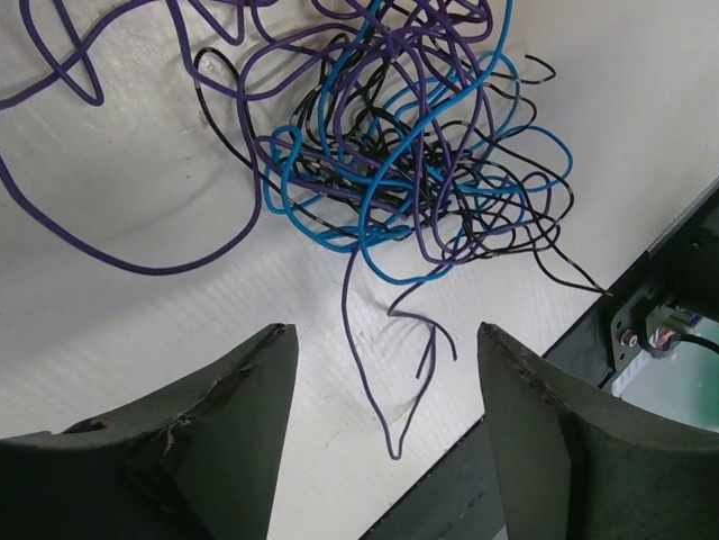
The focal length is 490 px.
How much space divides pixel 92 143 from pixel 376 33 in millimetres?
98

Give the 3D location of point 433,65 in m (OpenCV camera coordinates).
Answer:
(0.026, -0.074, 0.174)

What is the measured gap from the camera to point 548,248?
27.5cm

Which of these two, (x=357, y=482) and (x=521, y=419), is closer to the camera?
(x=521, y=419)

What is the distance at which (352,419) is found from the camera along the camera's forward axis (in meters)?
0.24

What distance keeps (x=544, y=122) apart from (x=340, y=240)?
0.12 metres

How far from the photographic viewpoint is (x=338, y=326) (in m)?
0.22

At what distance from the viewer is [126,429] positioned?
0.230ft

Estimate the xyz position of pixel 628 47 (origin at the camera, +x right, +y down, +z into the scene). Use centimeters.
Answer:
(14.4, -11.9, 25.0)

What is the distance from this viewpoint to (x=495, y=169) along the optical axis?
0.23 meters

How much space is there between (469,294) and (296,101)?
0.451ft

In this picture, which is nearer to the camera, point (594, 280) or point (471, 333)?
point (471, 333)

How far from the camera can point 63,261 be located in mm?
149

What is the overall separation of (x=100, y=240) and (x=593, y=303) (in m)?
0.31

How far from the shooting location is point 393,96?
187 millimetres

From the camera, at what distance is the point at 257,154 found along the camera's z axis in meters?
0.17

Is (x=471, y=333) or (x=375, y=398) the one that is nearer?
(x=375, y=398)
